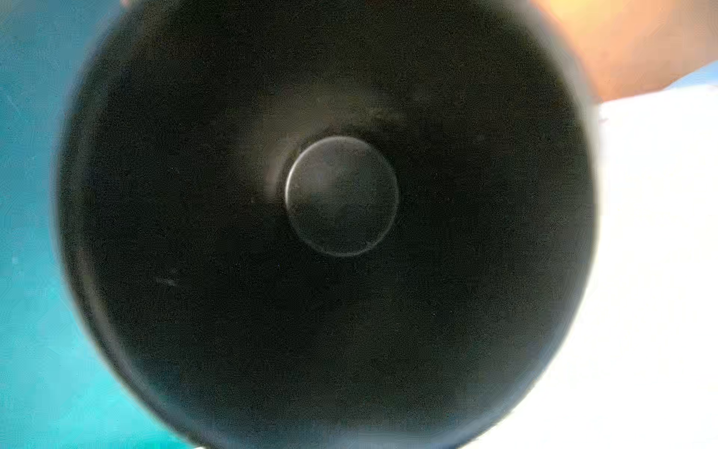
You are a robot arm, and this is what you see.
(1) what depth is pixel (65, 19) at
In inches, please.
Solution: The camera is separated from pixel (65, 19) by 4.3 inches.
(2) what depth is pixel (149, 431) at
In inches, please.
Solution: The camera is separated from pixel (149, 431) by 7.4 inches.
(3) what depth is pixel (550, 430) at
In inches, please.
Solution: The camera is separated from pixel (550, 430) by 8.2 inches.
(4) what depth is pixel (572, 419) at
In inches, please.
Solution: The camera is separated from pixel (572, 419) by 8.0 inches.
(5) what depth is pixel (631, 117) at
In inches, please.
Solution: The camera is separated from pixel (631, 117) by 5.1 inches.
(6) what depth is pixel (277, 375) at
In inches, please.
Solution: The camera is separated from pixel (277, 375) by 2.7 inches.
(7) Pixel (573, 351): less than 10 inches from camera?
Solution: yes
